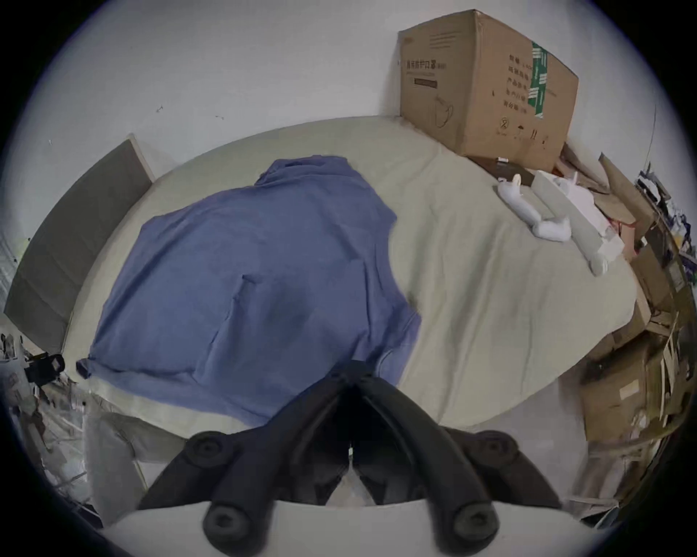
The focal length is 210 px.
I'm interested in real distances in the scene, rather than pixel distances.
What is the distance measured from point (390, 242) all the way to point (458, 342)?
0.16 m

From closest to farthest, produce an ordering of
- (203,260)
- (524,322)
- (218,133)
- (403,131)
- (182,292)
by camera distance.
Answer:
(524,322) → (182,292) → (203,260) → (403,131) → (218,133)

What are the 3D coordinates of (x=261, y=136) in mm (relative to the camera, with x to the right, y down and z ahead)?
(-413, -674, 767)

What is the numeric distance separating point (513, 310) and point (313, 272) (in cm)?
27.0

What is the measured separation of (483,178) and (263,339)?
1.917 feet

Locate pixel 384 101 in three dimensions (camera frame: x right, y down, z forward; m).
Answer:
(0.189, -0.918, 0.798)

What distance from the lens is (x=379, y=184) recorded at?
1.268ft

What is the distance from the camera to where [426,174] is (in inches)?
16.18

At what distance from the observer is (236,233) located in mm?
320

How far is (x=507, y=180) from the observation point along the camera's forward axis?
414 mm

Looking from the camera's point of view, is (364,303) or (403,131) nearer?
(364,303)

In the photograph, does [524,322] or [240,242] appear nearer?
[524,322]

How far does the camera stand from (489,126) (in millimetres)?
416

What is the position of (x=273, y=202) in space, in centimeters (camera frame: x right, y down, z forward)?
(-14.1, -14.6, 35.8)

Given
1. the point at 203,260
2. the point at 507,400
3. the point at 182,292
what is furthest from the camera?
the point at 203,260

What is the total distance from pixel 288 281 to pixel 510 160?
32.19 inches

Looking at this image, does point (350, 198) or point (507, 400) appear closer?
point (507, 400)

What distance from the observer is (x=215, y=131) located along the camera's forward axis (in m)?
0.76

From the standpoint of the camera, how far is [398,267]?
0.26 m

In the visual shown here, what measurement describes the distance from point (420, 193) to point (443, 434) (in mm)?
397

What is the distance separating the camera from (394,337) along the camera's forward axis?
0.21 m

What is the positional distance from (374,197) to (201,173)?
2.292ft

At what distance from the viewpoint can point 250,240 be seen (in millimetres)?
306
